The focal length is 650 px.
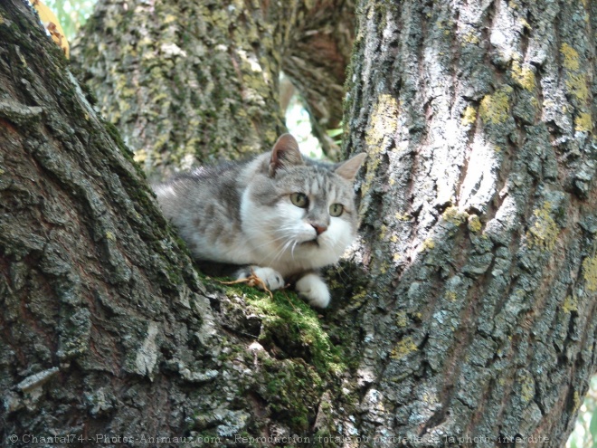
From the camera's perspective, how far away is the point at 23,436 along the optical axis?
2062 mm

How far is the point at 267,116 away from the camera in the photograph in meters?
4.84

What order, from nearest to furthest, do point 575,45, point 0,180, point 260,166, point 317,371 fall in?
point 0,180 < point 317,371 < point 575,45 < point 260,166

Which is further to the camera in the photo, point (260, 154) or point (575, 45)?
point (260, 154)

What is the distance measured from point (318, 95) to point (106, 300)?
505 cm

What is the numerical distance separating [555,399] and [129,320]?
73.4 inches

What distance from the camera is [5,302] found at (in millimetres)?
2059

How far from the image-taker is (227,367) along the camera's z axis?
243 cm

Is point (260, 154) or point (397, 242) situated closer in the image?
point (397, 242)

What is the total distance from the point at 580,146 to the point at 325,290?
4.62 feet

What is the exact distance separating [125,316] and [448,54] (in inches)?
82.9

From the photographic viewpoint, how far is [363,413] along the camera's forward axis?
8.73ft

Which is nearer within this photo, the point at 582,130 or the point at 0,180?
the point at 0,180

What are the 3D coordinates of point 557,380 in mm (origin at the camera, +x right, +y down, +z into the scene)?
(1137, 686, 2855)

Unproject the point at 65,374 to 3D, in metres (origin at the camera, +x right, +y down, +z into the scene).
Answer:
(-0.77, 0.49, 2.14)

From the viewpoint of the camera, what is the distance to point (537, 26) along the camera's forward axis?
326cm

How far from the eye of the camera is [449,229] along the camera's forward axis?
9.83ft

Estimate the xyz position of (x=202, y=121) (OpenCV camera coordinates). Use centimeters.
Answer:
(-68, -72, 459)

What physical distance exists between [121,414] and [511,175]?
200 cm

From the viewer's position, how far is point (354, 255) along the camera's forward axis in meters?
3.34

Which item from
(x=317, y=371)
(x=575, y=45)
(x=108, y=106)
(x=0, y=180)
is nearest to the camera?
(x=0, y=180)

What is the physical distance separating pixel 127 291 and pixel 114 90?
9.43ft

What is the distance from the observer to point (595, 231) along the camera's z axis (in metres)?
3.02
